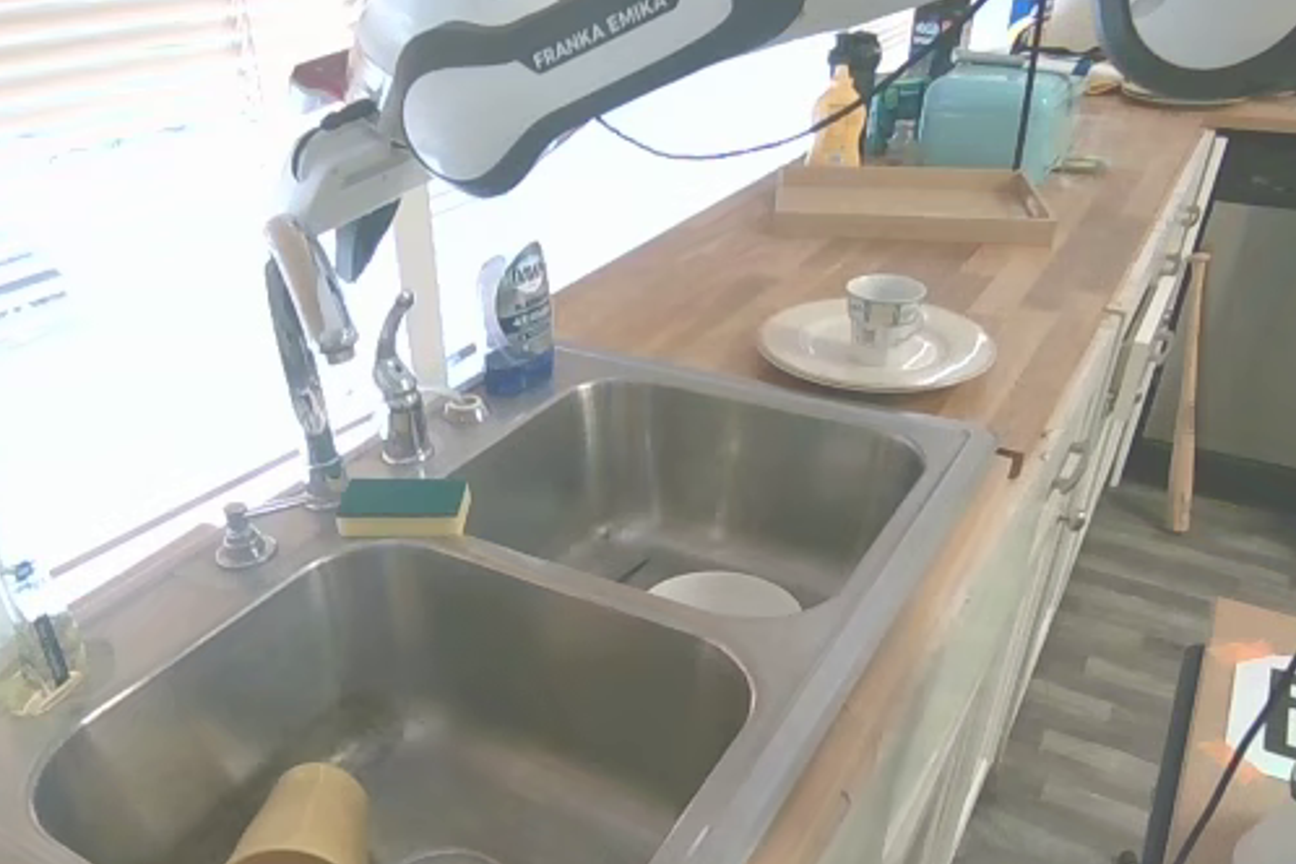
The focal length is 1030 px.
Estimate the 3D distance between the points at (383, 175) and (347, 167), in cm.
5.3
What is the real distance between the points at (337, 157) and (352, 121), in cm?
2.8
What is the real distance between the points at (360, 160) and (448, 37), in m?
0.17
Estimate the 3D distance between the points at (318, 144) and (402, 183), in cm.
10.9
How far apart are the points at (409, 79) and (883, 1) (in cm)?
26.9
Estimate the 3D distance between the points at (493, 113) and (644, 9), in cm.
10.4
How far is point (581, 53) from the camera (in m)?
0.56
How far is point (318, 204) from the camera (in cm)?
72.8
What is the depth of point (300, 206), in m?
0.73
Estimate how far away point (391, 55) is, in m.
0.69
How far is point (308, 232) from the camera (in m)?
0.75
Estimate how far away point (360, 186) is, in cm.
75.6
